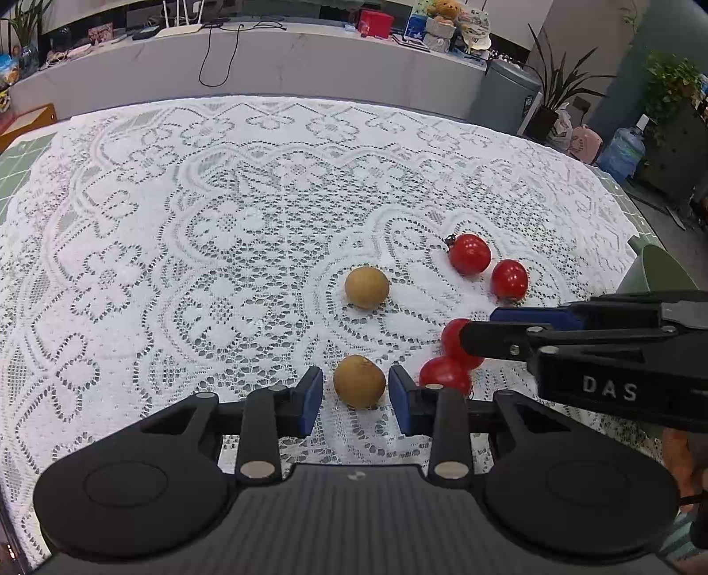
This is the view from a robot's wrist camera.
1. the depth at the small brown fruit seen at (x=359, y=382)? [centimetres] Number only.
16
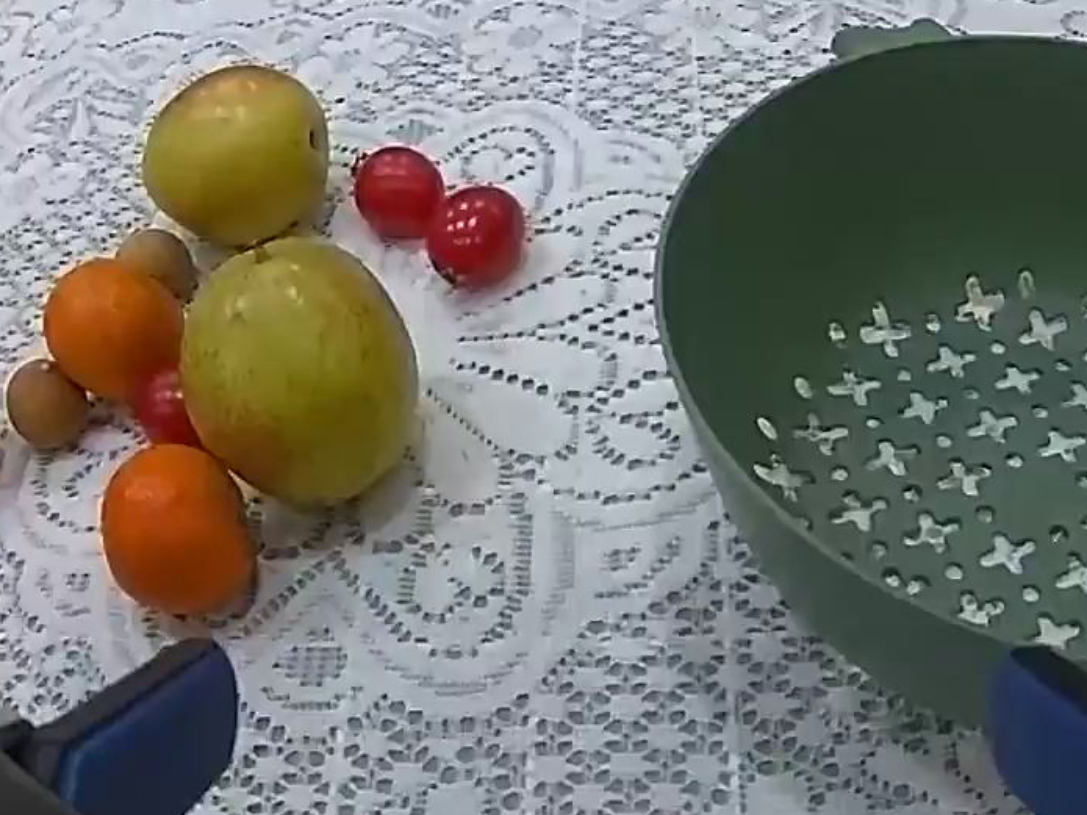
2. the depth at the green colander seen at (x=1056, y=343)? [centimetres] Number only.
34
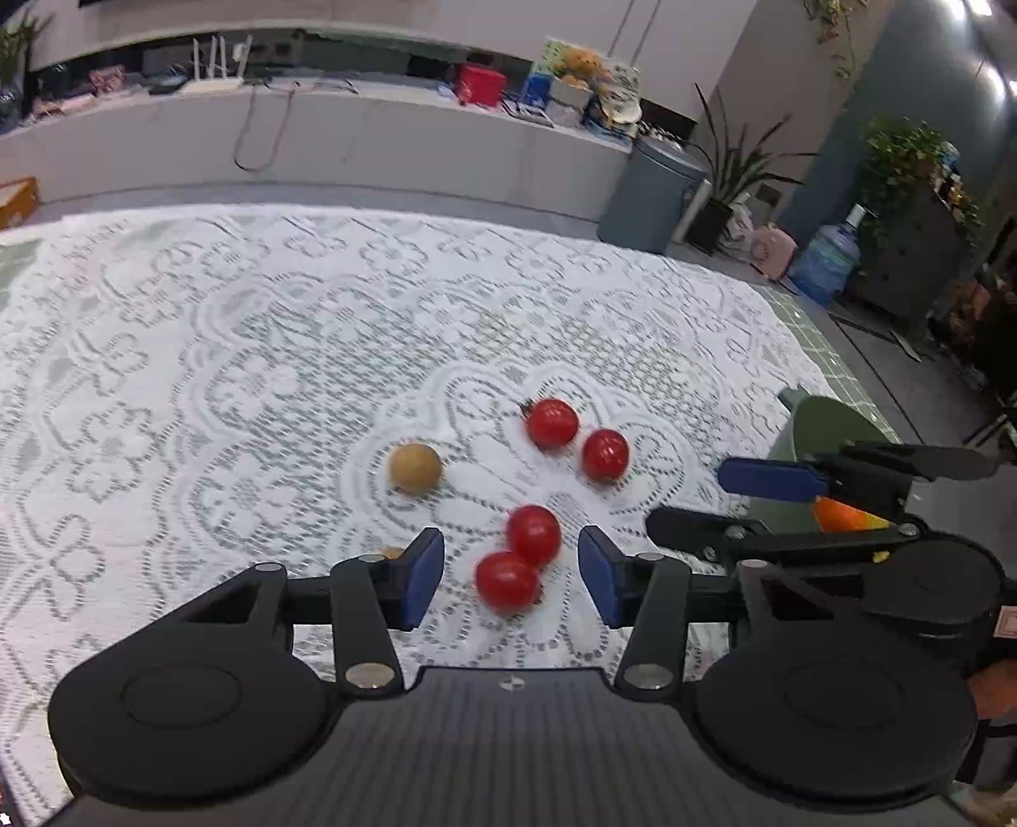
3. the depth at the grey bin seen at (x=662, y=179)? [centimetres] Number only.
130
